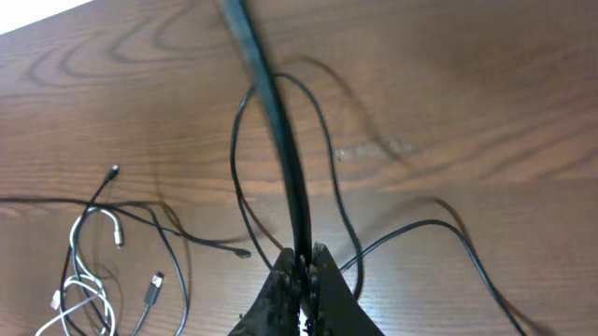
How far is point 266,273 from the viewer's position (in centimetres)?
35.7

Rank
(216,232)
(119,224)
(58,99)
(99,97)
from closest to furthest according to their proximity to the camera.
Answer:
(216,232) < (119,224) < (99,97) < (58,99)

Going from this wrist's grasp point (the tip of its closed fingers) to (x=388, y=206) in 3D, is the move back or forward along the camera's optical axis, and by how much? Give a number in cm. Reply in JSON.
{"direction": "forward", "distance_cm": 22.5}

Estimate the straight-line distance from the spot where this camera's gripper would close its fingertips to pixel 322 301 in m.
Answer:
0.033

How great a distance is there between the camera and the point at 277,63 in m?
0.378

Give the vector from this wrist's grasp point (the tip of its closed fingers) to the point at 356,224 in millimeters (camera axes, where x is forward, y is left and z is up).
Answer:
(234, -66, -28)

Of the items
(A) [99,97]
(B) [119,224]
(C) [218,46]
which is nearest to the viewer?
(C) [218,46]

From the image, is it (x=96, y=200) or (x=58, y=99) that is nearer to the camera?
(x=96, y=200)

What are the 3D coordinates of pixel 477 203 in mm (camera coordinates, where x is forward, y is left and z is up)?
(293, -177, -36)

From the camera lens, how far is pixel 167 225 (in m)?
0.409

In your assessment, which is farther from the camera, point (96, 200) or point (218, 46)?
point (96, 200)

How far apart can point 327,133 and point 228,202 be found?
0.151 metres

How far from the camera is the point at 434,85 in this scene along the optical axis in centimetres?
31.5

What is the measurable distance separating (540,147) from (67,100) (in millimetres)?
652

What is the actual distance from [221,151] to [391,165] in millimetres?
210

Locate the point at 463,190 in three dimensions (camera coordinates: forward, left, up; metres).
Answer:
(0.297, -0.166, -0.024)

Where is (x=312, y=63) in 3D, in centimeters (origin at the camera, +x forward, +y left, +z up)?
(36.2, -2.0, 12.4)

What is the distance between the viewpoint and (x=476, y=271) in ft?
0.943

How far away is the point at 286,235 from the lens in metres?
0.353

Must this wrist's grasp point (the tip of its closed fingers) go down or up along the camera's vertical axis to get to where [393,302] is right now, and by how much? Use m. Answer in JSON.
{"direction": "down", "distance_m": 0.105}

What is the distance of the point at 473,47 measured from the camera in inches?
12.07

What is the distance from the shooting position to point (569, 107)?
10.84 inches

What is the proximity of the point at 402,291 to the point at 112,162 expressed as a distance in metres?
0.432

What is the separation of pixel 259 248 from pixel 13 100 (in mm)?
549

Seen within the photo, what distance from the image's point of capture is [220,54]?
1.336ft

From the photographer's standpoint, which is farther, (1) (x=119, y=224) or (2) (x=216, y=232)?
(1) (x=119, y=224)

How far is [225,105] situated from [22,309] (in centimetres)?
47.8
